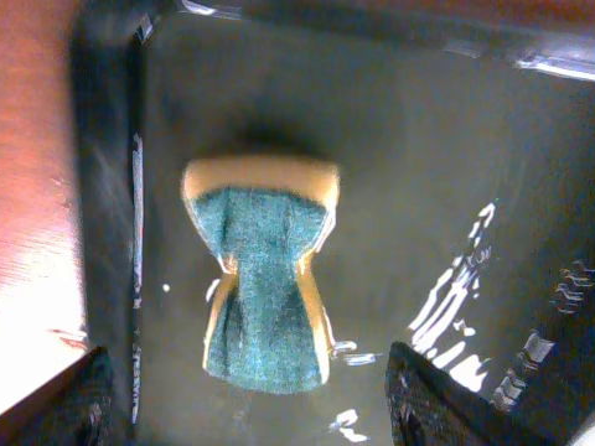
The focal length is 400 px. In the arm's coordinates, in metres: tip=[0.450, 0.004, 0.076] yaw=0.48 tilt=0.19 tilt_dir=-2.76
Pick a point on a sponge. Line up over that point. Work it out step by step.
Sponge: pixel (260, 198)
Where the gripper would land: (282, 247)
Gap right in the picture ≈ -0.008 m
Gap up in the picture ≈ 0.019 m
Picture right, in the arm's axes = (cos(yaw), sin(yaw)) = (cos(0.48), sin(0.48)) = (0.887, 0.462)
Picture up, in the arm's axes = (-sin(yaw), cos(yaw)) = (-0.462, 0.887)
Move = gap right * picture right + gap up * picture up = -0.008 * (0.887, 0.462) + 0.019 * (-0.462, 0.887) = (-0.016, 0.013) m
New position = tip + move = (0.450, 0.004) + (-0.016, 0.013) = (0.434, 0.017) m
Length of the move = sqrt((-0.016)^2 + 0.013^2) = 0.021 m
Lined up already (within 0.02 m)? 0.021 >= 0.02, so no
